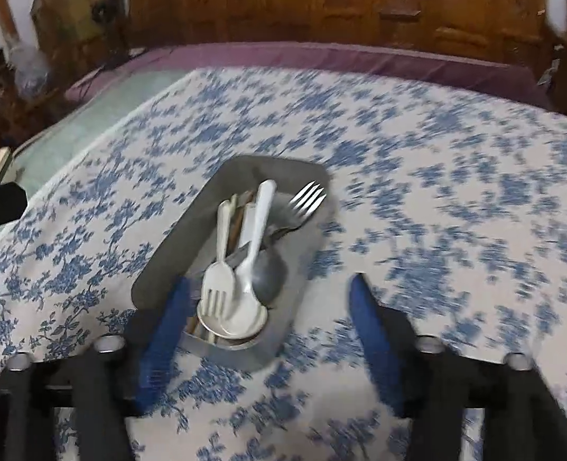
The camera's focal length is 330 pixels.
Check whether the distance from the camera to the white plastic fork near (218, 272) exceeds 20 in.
nope

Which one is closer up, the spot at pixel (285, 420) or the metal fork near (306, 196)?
the spot at pixel (285, 420)

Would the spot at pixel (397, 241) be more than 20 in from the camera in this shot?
nope

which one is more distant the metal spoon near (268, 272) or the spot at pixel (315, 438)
the metal spoon near (268, 272)

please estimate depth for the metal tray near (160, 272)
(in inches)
approx. 11.0 in

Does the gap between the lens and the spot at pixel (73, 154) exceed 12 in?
yep

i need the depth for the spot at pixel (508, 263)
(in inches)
approx. 10.8 in

